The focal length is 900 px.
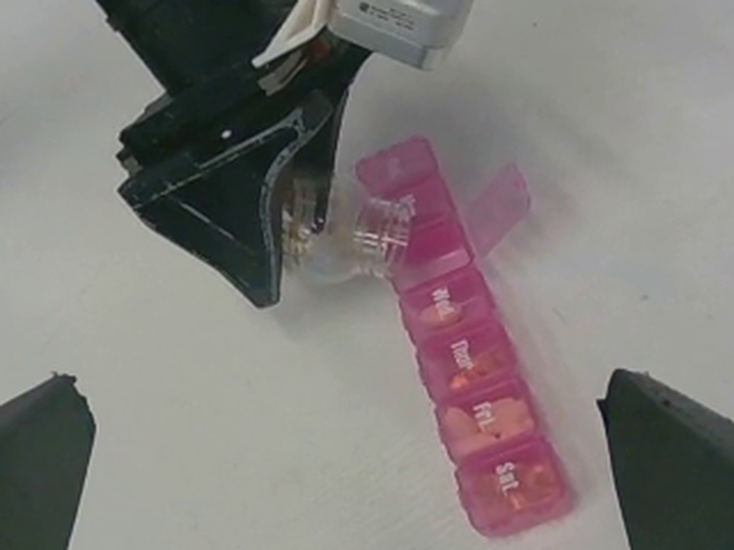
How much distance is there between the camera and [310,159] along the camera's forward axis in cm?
40.8

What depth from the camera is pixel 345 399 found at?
0.409 m

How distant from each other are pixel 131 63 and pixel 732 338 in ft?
1.393

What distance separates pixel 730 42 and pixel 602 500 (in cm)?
23.6

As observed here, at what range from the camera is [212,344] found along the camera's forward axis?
45.2 centimetres

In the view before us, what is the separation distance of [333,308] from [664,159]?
0.170 meters

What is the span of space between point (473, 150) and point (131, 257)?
20.1 centimetres

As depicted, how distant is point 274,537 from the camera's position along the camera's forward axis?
385mm

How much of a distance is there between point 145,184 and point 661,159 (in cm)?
23.3

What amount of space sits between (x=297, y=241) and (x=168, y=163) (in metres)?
0.078

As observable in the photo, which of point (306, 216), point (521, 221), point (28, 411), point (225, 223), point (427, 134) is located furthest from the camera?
point (427, 134)

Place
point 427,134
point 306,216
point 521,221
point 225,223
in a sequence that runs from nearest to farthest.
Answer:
point 225,223 < point 306,216 < point 521,221 < point 427,134

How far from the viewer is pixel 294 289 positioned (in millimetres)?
451

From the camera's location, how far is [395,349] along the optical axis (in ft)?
1.357

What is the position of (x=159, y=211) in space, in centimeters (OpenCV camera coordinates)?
(-8.5, -2.6, 36.5)

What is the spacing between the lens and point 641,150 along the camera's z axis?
0.423 meters

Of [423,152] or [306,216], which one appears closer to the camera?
[306,216]

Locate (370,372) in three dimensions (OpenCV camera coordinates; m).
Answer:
(0.002, 0.045, 0.412)

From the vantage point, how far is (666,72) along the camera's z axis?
44.0 cm

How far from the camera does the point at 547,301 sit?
0.399 metres

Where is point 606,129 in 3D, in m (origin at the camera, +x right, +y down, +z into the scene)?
(0.116, -0.070, 0.436)

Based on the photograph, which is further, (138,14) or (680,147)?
(680,147)
